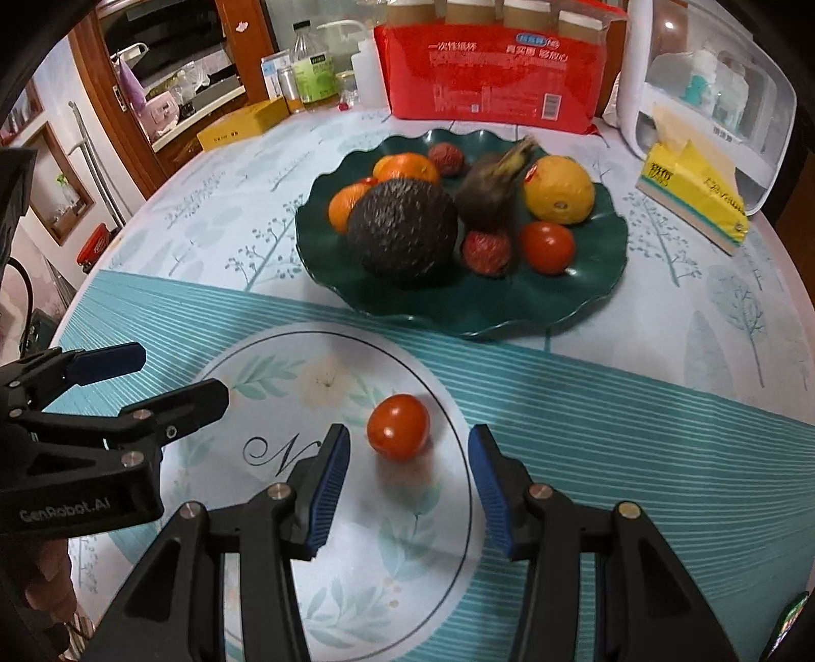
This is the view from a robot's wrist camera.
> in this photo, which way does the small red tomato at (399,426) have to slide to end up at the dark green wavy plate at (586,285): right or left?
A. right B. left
A. right
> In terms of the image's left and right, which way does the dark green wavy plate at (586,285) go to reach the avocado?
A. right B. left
B. left
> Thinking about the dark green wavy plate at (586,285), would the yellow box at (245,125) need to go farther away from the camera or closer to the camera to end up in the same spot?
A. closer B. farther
A. closer
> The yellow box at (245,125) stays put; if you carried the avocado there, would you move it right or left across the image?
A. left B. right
A. left
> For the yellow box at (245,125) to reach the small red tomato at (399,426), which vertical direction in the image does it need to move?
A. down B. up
A. down
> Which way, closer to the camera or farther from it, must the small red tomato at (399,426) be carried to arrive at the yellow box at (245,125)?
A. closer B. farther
B. farther
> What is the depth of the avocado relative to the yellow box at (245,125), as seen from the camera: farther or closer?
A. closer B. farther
A. closer
